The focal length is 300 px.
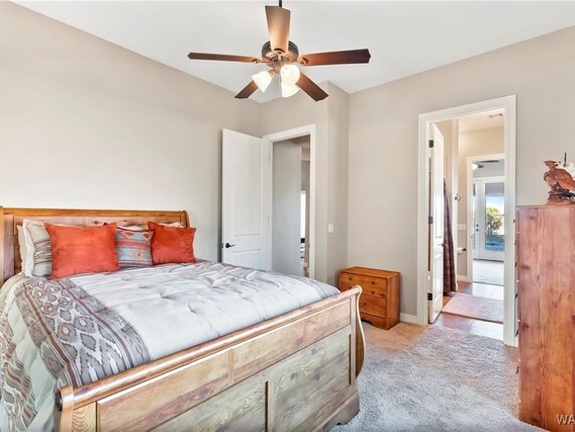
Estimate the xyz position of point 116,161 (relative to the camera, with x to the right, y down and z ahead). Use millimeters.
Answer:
(-1698, -542, 3029)

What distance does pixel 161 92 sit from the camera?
3.37 meters

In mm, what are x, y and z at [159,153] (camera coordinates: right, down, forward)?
(-1414, -690, 3352)

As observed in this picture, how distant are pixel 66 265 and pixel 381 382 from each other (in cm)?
244

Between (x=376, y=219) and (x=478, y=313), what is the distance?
179 cm

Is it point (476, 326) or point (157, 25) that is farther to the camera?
point (476, 326)

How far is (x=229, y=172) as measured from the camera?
3747 mm

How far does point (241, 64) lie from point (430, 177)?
250 centimetres

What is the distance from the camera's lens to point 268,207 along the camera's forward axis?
4210 mm

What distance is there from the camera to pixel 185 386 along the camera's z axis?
1061 mm

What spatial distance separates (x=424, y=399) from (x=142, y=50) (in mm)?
3957

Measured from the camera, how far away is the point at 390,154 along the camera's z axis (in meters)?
3.69

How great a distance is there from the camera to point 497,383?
2.23 meters

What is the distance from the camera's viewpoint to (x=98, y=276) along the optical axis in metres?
2.10

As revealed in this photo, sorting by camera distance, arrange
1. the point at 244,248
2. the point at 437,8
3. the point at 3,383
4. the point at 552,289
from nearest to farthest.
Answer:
the point at 3,383 < the point at 552,289 < the point at 437,8 < the point at 244,248

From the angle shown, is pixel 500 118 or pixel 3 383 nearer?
pixel 3 383

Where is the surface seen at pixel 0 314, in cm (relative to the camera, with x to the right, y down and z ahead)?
(-183, 63, 195)

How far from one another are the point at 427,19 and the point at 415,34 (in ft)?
0.68

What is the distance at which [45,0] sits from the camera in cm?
245

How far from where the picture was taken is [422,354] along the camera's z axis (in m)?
2.72

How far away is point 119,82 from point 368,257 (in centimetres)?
339

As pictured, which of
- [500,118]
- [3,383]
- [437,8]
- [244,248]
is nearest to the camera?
[3,383]
